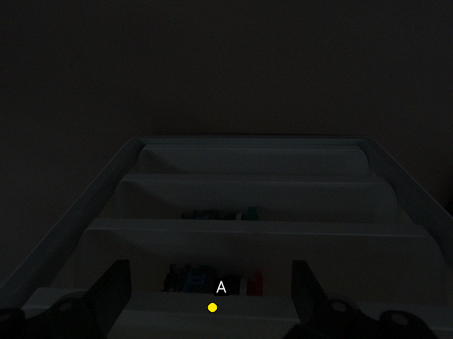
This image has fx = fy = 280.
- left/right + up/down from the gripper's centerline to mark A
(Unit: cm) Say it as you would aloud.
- Zero centimetres to the right, then one centimetre down
